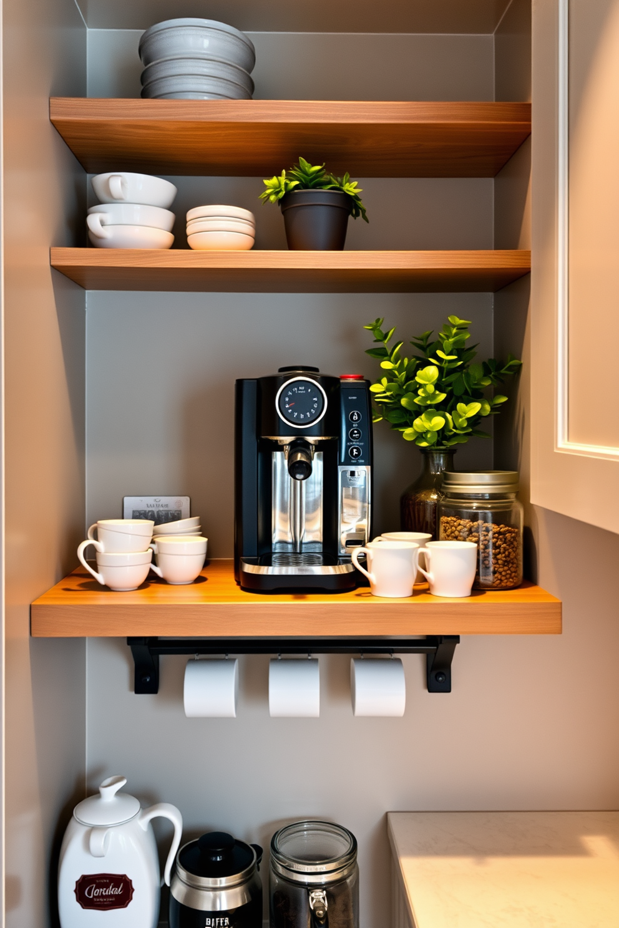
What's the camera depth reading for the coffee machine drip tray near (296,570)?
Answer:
1.44 meters from the camera.
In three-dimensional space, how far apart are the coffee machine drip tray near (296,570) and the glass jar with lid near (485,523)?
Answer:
It comes to 0.28 meters.
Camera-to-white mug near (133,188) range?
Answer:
1.51 meters.
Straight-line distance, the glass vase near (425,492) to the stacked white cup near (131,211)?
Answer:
Around 0.60 meters.
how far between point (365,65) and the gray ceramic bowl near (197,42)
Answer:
Somewhere around 0.32 meters.
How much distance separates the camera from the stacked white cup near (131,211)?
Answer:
1.51 meters.
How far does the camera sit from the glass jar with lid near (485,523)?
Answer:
Its depth is about 1.48 meters.
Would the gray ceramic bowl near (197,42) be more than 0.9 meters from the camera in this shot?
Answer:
Yes.
